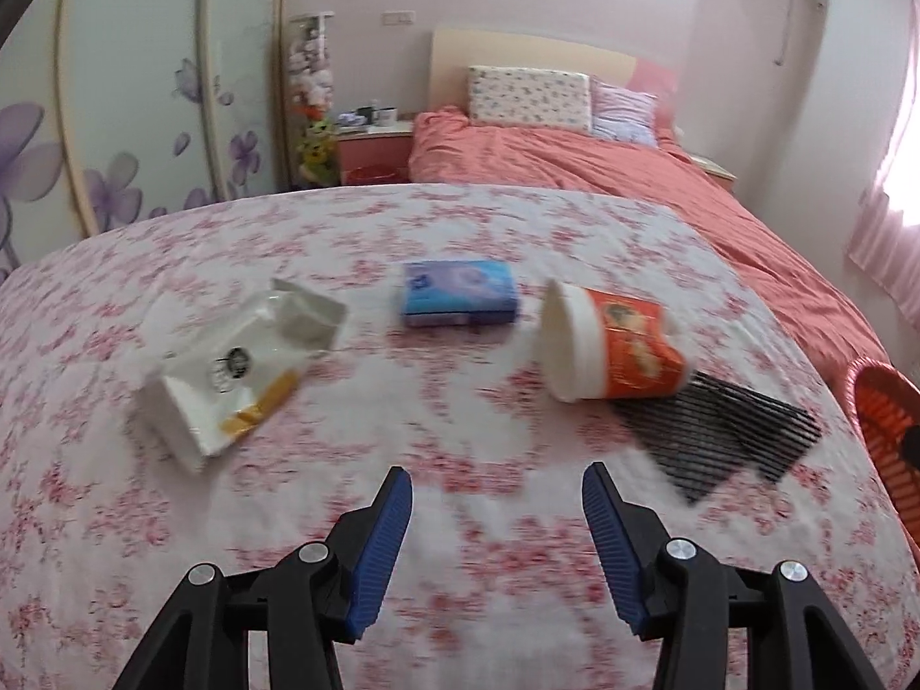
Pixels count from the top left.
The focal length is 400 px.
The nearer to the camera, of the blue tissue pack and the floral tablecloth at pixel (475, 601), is the floral tablecloth.
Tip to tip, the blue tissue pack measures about 72 millimetres.
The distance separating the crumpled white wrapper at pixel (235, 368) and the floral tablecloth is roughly 164 millimetres.
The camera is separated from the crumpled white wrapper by 179 millimetres.
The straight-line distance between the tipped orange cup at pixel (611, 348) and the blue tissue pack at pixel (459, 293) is 99 millimetres.
